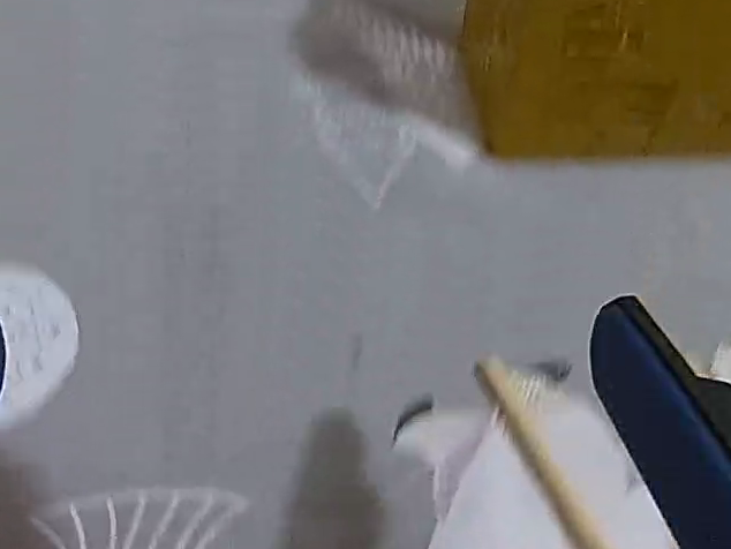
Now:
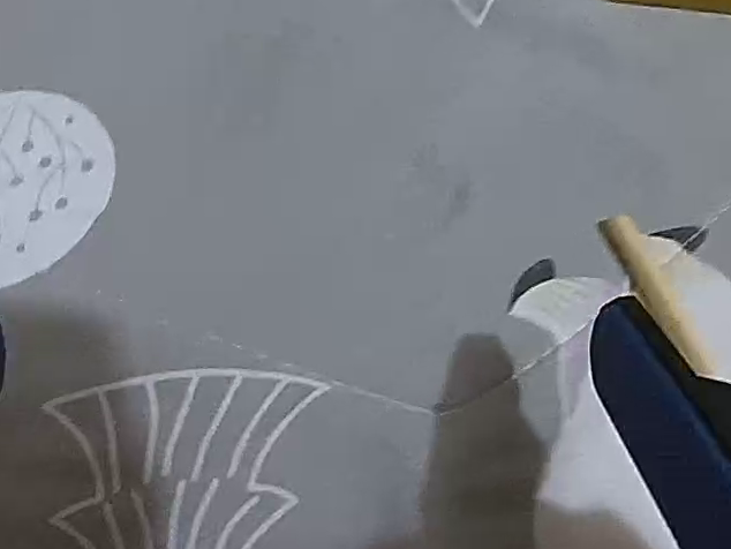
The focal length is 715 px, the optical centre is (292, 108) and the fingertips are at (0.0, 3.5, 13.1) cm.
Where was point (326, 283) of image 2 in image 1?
[247, 422]
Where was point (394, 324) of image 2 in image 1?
[301, 453]
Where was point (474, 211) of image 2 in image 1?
[369, 358]
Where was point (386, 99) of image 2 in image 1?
[297, 272]
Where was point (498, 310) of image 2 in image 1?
[386, 438]
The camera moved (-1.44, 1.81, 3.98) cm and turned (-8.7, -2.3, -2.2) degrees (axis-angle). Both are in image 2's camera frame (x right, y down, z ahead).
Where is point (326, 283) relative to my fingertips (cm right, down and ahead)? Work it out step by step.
In image 1: (247, 422)
Lens distortion: too large to triangulate
Depth by eye ≈ 14.3 cm
Right of the camera = (x − centre x) × depth / focal length = (326 − 292) × 14.3 / 715 = 0.7 cm
Down from the camera = (y − centre y) × depth / focal length = (283 − 108) × 14.3 / 715 = 3.5 cm
From the fingertips = (right, down, depth) − fingertips = (0.7, 3.5, 14.3) − (0.0, 3.5, 13.1) = (0.7, 0.0, 1.2) cm
Is that point where the fingertips would close? maybe
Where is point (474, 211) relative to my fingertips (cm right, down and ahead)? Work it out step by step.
In image 1: (369, 358)
Lens distortion: small
With the camera's turn undone = (369, 358) rotated by (8.7, 2.3, 2.2) degrees = (387, 246)
Parallax in x = 387 − 474 = -87 px
Pixels from centre = 387 − 292 = 95 px
Depth = (focal length × move right − pixels from centre × move ahead) / parallax = (715 × (-1.44) − 95 × 3.98) / (-87) = (-1029.6 − 378.1) / (-87) = -1407.7 / (-87) = 16.2 cm
Right of the camera ≈ 4.3 cm
Down from the camera ≈ 2.4 cm
From the fingertips = (right, down, depth) − fingertips = (4.3, 2.4, 16.2) − (0.0, 3.5, 13.1) = (4.3, -1.1, 3.1) cm
Is that point where the fingertips would close? no
